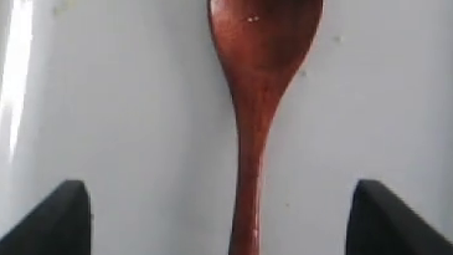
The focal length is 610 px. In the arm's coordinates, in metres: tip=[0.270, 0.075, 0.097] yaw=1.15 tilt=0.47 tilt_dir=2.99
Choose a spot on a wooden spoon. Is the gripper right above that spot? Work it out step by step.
Wooden spoon: pixel (263, 8)
Going straight down, the gripper lands at: (253, 184)
Gap right in the picture: about 0.003 m
Gap up in the picture: about 0.064 m
Picture right, in the arm's axes = (cos(yaw), sin(yaw)) = (cos(1.15), sin(1.15)) = (0.408, 0.913)
Picture up, in the arm's axes = (-sin(yaw), cos(yaw)) = (-0.913, 0.408)
Move = gap right * picture right + gap up * picture up = 0.003 * (0.408, 0.913) + 0.064 * (-0.913, 0.408) = (-0.057, 0.029) m
Target = tip + move = (0.270, 0.075) + (-0.057, 0.029) = (0.213, 0.104) m
Distance to move = sqrt((-0.057)^2 + 0.029^2) = 0.064 m
Lined up (within 0.02 m)? 0.064 >= 0.02, so no
